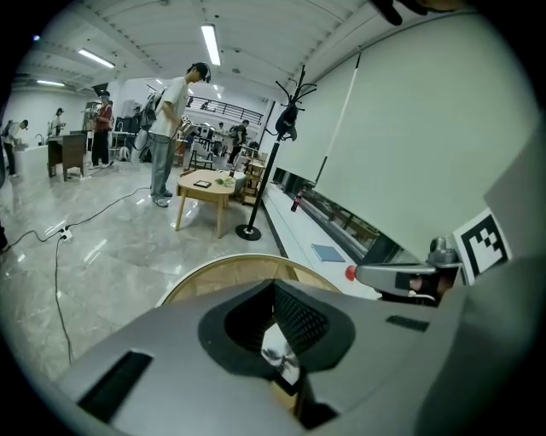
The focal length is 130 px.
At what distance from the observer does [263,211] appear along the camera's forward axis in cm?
216.3

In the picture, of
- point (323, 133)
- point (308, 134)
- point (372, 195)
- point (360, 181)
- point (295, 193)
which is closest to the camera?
point (372, 195)

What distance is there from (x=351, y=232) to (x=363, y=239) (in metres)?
0.143

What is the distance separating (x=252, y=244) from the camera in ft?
4.120

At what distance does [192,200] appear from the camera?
1626 mm

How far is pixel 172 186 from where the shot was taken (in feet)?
5.864

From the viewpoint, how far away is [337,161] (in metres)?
1.004

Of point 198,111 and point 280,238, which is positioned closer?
point 280,238

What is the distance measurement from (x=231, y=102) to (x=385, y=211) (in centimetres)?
565.7

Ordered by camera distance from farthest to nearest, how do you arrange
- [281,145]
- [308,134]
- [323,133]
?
[281,145]
[308,134]
[323,133]

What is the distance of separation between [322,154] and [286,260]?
119.9 cm

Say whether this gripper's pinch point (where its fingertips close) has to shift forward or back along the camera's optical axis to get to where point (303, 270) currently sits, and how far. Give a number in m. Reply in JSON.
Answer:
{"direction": "forward", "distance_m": 0.385}

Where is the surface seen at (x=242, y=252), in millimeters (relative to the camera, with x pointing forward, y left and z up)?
(1104, 265, -310)

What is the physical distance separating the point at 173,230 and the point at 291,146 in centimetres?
215.0

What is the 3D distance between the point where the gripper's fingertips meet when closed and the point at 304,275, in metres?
0.437

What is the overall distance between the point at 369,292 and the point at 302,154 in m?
1.689

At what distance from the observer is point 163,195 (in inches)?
55.65

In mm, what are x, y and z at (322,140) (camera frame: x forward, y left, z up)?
(1244, -553, 849)

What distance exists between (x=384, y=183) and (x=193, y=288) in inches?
39.66

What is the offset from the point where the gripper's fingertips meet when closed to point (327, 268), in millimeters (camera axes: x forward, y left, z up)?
(543, -292, -229)

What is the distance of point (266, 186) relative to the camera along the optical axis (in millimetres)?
2315

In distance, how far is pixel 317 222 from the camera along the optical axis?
1.268 meters

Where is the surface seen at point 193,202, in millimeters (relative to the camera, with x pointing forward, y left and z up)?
(1603, 1092, 213)

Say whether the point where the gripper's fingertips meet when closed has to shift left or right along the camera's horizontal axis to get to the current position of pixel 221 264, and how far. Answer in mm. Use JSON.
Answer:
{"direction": "left", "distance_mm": 177}

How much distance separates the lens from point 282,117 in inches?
35.39

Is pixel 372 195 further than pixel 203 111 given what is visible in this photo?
No

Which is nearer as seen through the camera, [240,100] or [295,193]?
[295,193]
